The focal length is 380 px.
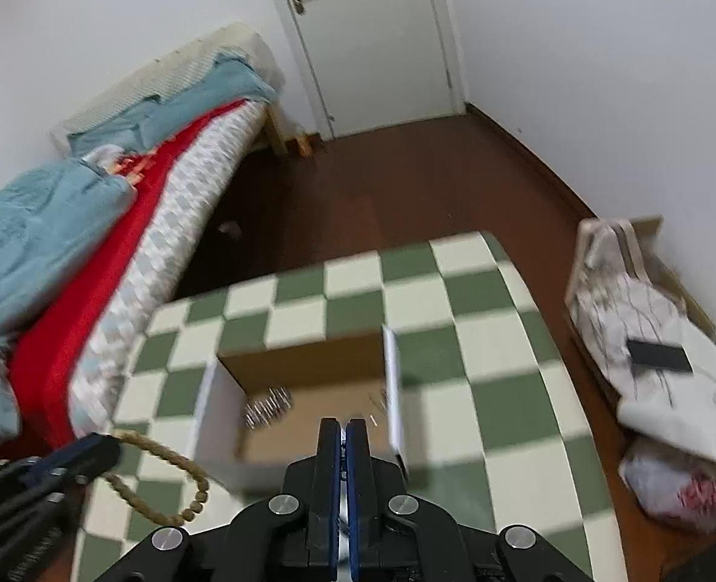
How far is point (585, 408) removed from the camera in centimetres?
69.6

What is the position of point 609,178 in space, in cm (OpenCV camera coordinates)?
(74.2, -35.2, 89.7)

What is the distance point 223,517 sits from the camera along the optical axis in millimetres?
288

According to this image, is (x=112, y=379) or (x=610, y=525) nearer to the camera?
(x=610, y=525)

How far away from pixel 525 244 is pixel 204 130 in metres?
1.290

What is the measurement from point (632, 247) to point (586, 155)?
20.00 inches

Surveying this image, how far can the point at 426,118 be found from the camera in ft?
7.159

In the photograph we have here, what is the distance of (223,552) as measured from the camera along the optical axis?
0.056 m

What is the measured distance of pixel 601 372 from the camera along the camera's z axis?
0.612m

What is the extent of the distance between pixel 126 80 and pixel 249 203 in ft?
4.031

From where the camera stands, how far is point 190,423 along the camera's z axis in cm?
37.8

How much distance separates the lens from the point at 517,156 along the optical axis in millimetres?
1607

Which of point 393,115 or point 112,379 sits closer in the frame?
point 112,379

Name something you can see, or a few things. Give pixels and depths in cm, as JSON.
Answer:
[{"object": "phone", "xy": [659, 356], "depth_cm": 52.5}, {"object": "box", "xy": [217, 413], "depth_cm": 32.7}]

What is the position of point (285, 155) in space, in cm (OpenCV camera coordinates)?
(-44.1, -86.0, 222.6)

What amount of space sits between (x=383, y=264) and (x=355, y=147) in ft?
5.674

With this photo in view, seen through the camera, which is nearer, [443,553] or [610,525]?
[443,553]

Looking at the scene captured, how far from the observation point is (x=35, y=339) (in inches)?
20.18
